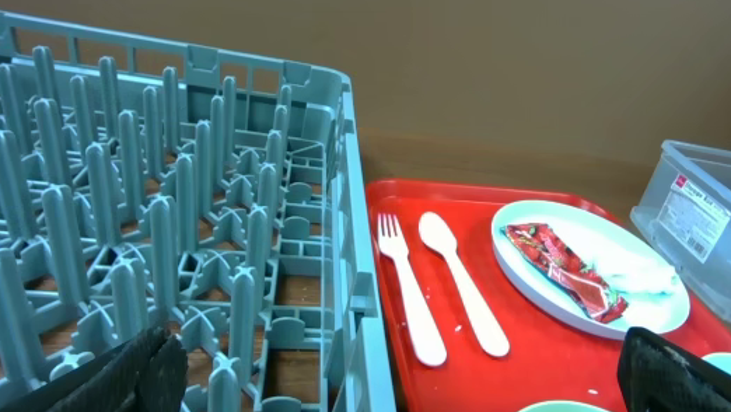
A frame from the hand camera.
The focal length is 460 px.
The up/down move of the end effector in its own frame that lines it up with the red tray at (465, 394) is 17 cm down.
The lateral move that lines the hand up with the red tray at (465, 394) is 4 cm right.
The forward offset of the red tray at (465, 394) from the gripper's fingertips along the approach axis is 13 cm.
